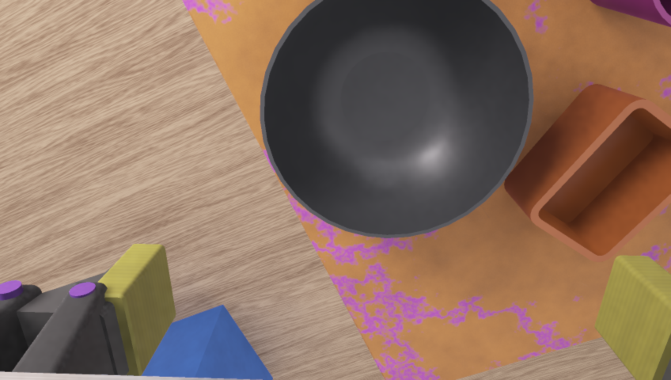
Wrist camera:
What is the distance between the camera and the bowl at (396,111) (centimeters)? approx. 36.4cm
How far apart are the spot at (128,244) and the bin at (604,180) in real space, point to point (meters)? approx. 1.297m
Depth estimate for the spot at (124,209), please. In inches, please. approx. 49.8in
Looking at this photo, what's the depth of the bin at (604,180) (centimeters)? approx. 38.9cm
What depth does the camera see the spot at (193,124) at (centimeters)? approx. 115.5cm
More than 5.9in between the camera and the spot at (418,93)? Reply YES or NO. YES
